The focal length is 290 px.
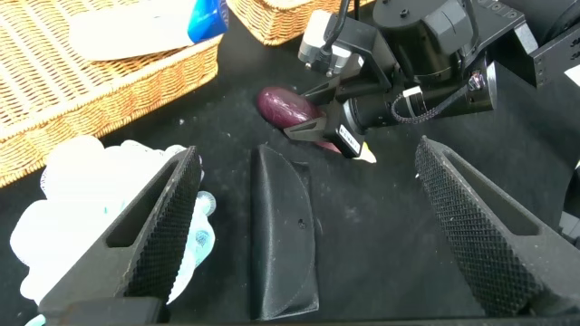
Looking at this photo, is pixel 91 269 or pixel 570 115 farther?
pixel 570 115

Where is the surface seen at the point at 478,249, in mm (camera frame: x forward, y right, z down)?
(85, 56, 26)

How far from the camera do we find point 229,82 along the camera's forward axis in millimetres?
385

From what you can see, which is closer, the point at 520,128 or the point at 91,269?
the point at 91,269

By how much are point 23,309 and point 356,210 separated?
32.9 cm

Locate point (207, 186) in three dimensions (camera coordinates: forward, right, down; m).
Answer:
(0.322, -0.085, 0.027)

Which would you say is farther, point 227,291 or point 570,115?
point 570,115

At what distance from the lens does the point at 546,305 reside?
6.3 centimetres

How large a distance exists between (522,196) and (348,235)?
0.299 m

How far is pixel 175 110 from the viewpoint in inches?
13.73

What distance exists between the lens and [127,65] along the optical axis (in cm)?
34.7

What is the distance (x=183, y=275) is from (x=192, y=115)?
19.7 cm

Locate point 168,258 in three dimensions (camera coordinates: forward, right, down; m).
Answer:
(0.089, -0.036, 0.030)

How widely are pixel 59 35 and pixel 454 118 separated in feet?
1.830

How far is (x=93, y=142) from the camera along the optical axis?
0.231m

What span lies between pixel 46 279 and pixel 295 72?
354 mm

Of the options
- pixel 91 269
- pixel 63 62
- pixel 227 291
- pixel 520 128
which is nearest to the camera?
pixel 91 269

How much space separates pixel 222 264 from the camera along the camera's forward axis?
0.291 m

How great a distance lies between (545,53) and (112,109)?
1.199ft

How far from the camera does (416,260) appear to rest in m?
0.347

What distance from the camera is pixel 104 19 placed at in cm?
31.3

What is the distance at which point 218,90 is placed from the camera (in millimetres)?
376

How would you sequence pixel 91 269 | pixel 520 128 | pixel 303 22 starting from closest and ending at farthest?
pixel 91 269 → pixel 303 22 → pixel 520 128
